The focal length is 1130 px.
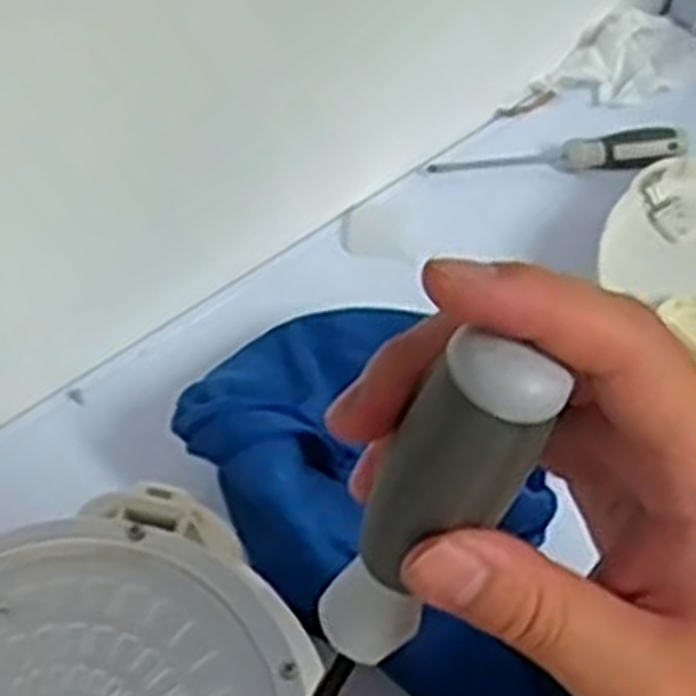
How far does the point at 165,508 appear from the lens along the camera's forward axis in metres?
0.47

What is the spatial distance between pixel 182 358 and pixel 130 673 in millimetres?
330

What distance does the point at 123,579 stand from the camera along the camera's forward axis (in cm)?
45.4

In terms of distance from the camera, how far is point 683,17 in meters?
0.94

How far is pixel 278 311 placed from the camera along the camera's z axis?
30.39 inches

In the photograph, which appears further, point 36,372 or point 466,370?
point 36,372

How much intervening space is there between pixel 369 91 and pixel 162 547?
434 millimetres

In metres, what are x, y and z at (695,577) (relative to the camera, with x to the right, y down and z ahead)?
(0.076, 0.050, 0.251)

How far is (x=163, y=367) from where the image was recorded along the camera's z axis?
29.07 inches

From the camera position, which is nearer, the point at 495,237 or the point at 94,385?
the point at 94,385

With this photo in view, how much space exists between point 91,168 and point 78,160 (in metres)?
0.01

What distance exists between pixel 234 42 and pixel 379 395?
537 mm

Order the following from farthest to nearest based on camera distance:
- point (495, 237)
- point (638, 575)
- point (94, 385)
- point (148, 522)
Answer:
point (495, 237) → point (94, 385) → point (148, 522) → point (638, 575)

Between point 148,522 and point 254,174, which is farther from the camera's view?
point 254,174

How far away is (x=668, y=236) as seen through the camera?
0.76 metres

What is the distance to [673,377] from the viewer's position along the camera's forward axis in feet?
0.77

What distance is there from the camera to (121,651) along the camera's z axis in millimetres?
439

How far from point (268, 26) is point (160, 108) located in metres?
0.09

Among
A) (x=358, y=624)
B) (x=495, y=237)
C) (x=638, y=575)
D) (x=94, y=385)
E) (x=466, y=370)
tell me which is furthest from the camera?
(x=495, y=237)

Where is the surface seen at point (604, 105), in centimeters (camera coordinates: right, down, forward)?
(20.0, -18.9, 87.2)

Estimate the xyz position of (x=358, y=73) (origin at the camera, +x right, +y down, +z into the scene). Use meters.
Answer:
(0.008, -0.193, 0.785)

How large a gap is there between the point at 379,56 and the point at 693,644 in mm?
608

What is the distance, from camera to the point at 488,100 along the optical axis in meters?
0.86
